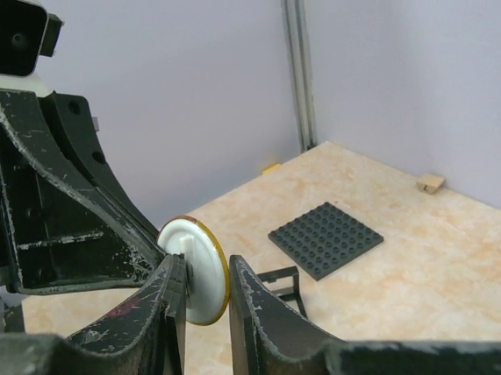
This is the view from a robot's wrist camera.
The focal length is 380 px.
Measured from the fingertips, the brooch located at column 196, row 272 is 1.0cm away.
